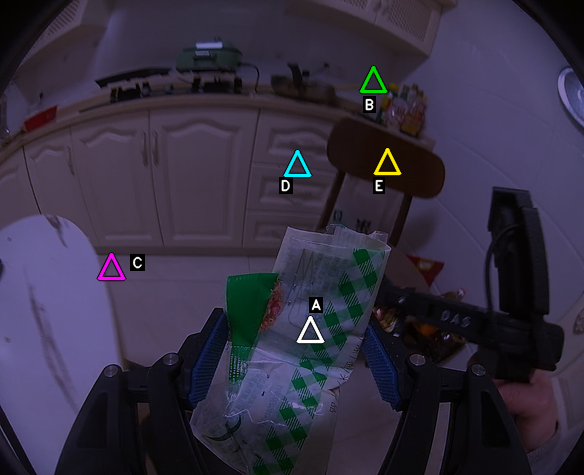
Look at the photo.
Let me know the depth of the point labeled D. About 97.7 cm.
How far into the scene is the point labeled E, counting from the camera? About 76.2 cm.
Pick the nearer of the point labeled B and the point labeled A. The point labeled A.
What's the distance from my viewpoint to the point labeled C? About 97.3 cm.
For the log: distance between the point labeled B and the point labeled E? About 102.3 cm.
